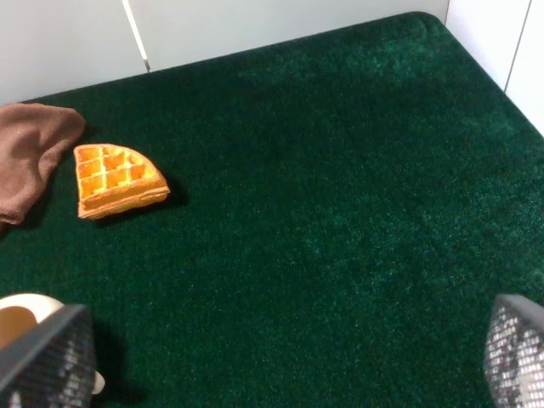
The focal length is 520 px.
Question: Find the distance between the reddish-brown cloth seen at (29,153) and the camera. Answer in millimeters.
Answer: It's about 543 millimeters away.

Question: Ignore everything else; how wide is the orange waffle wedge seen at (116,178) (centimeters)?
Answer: The orange waffle wedge seen at (116,178): about 8.1 centimeters.

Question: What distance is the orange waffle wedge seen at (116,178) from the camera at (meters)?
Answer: Maybe 0.493 meters.

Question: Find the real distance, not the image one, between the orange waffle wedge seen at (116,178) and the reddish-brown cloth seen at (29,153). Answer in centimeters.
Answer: They're about 11.9 centimeters apart.

